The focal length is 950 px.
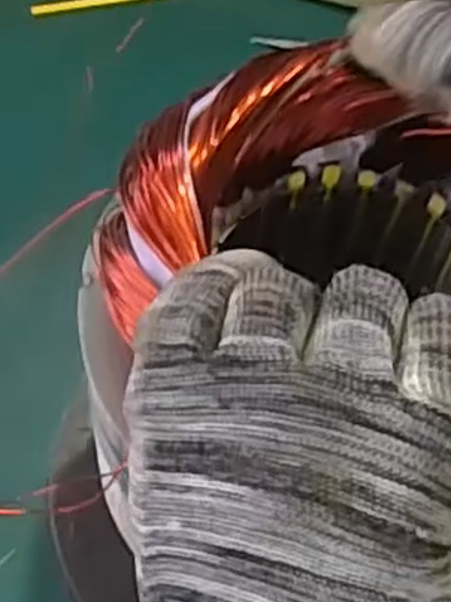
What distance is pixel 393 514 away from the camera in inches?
7.34

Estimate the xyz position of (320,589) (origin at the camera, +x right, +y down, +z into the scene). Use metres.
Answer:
(0.019, 0.058, 0.190)

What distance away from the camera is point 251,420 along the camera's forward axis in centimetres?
19.8

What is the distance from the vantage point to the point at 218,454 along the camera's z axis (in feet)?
0.659

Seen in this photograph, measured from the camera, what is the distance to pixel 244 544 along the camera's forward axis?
195 mm

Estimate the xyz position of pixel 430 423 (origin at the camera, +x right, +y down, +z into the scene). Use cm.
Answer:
(4.2, 2.5, 19.5)

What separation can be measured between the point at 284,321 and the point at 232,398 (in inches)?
0.78

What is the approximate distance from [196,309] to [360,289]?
0.036 metres

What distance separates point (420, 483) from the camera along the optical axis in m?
0.189

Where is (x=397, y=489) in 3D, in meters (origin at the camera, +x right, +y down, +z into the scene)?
(0.034, 0.037, 0.187)

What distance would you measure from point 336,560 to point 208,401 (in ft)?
0.139

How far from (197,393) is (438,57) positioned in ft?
0.342

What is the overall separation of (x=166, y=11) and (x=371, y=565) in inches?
17.11

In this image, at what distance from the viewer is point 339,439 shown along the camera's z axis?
0.632 ft

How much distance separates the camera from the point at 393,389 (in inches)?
7.75

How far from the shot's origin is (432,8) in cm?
24.8

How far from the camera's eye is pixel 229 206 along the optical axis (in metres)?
0.296
